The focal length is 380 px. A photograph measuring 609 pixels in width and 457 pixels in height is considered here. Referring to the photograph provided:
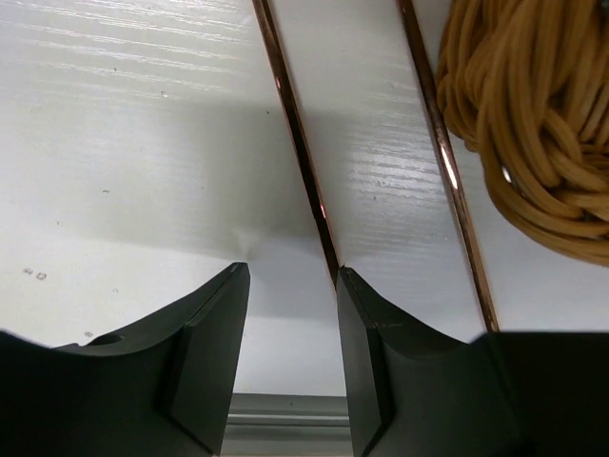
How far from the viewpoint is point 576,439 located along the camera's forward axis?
2.9 centimetres

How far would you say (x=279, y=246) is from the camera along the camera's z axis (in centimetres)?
15.3

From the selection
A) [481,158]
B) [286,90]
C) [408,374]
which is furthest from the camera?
[286,90]

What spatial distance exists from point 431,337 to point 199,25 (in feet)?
0.337

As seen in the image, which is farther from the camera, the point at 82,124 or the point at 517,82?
the point at 82,124

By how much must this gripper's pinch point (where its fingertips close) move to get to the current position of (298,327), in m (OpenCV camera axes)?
(0.003, 0.029, 0.032)

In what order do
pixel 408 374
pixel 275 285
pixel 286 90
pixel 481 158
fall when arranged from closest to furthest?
pixel 408 374
pixel 481 158
pixel 286 90
pixel 275 285

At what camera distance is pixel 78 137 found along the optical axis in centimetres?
12.3

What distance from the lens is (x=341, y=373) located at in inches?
8.09

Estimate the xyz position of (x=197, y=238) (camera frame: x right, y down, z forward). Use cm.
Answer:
(-4.3, 0.3, 14.9)

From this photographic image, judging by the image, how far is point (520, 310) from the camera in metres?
0.182

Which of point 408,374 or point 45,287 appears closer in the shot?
point 408,374

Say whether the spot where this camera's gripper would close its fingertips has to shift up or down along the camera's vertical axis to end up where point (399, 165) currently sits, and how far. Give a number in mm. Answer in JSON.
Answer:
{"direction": "up", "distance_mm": 41}

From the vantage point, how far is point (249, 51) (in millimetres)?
111

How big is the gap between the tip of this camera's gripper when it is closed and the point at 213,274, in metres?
0.035

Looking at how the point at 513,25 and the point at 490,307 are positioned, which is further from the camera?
the point at 490,307

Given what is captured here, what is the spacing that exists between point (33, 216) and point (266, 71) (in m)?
0.104

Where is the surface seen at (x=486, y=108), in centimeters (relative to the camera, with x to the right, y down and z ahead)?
(3.2, -2.2, 6.5)

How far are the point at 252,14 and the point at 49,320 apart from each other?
16.1cm

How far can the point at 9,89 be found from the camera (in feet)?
0.373

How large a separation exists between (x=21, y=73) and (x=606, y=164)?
15.3cm

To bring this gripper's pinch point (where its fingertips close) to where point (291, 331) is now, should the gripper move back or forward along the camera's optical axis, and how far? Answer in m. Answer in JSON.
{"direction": "forward", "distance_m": 0.034}

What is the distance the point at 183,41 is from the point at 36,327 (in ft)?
0.497

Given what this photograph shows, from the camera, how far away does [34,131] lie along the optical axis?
121 mm

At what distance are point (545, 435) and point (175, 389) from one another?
6.3cm

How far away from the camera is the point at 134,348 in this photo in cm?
6.4

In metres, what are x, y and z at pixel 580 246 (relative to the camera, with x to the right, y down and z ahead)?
(0.058, 0.003, 0.078)
